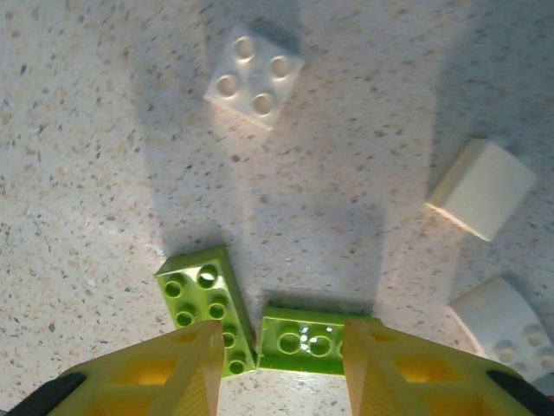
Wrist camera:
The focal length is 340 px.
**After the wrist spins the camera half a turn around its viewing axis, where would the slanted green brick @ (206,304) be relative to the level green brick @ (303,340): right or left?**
Right

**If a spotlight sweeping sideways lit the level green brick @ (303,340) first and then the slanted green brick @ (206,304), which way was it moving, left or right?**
Left

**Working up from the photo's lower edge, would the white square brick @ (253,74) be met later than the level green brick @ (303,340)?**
Yes

